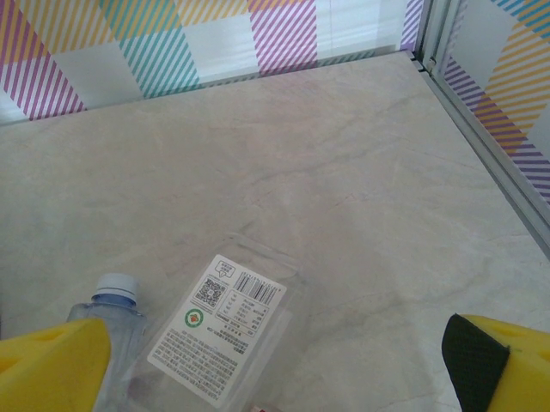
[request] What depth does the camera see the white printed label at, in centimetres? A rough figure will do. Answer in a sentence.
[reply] It's 22 centimeters away.
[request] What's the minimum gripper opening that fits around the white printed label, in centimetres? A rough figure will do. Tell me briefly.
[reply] Just about 6 centimeters.
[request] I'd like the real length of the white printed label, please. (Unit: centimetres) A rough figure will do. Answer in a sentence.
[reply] I'd guess 8 centimeters.
